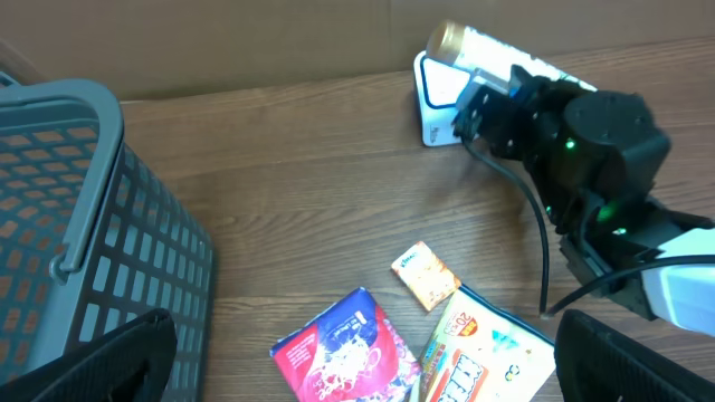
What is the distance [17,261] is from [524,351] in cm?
62.2

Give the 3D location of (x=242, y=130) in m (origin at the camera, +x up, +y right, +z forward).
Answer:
(0.124, -0.199, 0.624)

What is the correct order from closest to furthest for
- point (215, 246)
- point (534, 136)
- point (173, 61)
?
point (534, 136), point (215, 246), point (173, 61)

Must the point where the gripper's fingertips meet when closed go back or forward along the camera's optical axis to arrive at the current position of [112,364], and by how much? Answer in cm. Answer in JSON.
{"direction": "back", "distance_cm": 2.3}

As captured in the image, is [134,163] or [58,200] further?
[58,200]

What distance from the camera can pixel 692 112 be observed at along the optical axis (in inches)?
20.89

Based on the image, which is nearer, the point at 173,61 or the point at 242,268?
the point at 242,268

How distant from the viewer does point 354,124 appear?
0.599 m

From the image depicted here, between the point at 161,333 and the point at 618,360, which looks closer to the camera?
the point at 618,360

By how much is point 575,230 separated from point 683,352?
0.252 metres

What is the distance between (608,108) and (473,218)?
25.3cm

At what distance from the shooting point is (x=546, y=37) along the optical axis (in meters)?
0.580

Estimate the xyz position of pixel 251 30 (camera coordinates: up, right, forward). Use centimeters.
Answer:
(27.0, -16.8, 56.8)

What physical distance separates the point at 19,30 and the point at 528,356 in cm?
86.0

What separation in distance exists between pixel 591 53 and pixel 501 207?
33.1cm

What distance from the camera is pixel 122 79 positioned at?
0.656 metres

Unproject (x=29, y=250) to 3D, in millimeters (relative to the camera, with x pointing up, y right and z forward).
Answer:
(-63, -428, 467)

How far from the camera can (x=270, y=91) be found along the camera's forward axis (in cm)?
65.3

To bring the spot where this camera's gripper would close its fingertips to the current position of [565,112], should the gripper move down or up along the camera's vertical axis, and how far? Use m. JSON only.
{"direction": "up", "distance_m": 0.103}

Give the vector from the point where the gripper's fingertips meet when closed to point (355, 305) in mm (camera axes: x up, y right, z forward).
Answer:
(-88, -2, 333)

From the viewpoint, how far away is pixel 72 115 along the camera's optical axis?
32.6 cm

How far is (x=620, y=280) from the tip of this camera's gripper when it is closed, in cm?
27.8

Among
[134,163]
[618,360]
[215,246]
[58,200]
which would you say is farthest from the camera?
[215,246]

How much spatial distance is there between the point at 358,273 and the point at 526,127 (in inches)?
10.78

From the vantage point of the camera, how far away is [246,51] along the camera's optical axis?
0.604 meters

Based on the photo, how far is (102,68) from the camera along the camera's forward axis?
63.3 centimetres

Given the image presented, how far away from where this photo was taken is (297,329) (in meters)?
0.472
